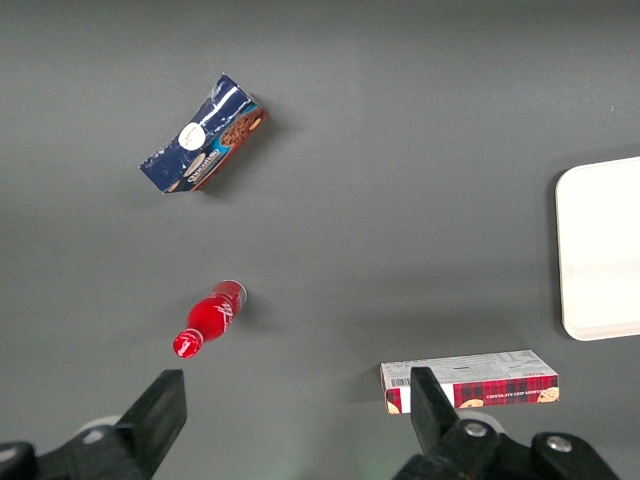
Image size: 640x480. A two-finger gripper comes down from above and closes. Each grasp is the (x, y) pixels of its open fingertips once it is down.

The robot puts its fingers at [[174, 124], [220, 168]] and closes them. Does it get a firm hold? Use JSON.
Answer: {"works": true}

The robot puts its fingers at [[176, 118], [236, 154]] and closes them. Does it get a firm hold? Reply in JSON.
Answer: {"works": true}

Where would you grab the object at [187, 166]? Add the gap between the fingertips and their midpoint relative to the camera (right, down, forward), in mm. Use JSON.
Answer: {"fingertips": [[175, 123], [229, 157]], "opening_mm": 77, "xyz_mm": [-149, -130, 480]}

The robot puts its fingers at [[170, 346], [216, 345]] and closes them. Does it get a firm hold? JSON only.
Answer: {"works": true}

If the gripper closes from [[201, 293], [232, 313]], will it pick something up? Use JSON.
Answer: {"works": false, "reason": "misses"}

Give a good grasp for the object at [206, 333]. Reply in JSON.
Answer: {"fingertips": [[179, 324], [210, 344]]}

